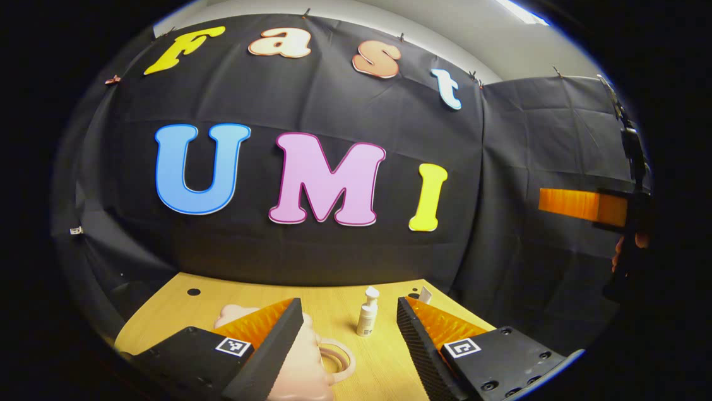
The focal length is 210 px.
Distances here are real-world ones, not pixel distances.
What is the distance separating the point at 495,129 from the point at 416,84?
0.527m

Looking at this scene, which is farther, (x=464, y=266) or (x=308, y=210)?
(x=464, y=266)

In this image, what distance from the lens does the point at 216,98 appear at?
0.463 m

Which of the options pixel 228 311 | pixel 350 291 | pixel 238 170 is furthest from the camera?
pixel 350 291

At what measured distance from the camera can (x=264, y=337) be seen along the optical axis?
73 mm

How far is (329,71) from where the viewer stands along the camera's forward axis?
59.9cm

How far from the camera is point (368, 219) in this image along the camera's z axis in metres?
0.706

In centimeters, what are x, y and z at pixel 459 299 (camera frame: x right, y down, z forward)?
(57.6, 61.5, 89.7)

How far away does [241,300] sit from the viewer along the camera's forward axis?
0.544 meters

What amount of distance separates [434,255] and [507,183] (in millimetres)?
553

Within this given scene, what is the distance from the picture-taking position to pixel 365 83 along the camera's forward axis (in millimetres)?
656

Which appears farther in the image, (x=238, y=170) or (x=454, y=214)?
(x=454, y=214)

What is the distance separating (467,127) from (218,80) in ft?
3.599

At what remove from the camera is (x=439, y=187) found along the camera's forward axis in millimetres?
808

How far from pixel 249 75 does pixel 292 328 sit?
0.768 metres

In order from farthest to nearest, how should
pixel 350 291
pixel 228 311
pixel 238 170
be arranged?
pixel 350 291 > pixel 238 170 > pixel 228 311

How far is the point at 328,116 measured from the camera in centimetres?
62.0

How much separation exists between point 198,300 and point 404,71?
51.12 inches

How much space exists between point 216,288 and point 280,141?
647 millimetres

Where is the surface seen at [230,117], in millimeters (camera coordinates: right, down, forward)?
(-387, -296, 498)

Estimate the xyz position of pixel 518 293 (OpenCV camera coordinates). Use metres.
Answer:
(0.788, 0.497, 0.641)

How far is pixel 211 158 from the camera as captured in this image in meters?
0.490
